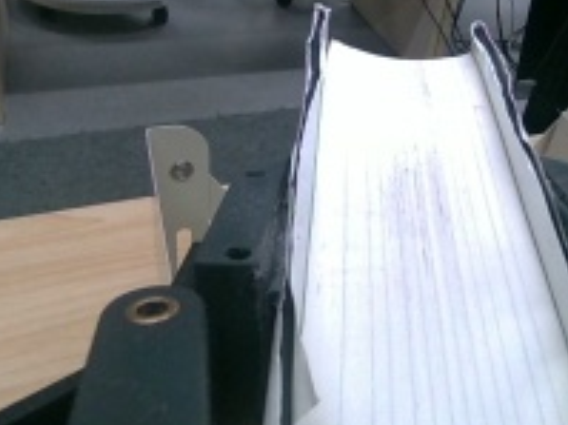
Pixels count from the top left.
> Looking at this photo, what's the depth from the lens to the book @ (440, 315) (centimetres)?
9 cm
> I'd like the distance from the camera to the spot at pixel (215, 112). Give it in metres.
1.68 m
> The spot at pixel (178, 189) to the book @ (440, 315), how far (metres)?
0.18 m
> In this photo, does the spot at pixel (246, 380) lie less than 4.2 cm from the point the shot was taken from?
no
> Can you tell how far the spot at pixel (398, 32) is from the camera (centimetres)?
188 cm
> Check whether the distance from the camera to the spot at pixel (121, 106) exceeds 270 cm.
no
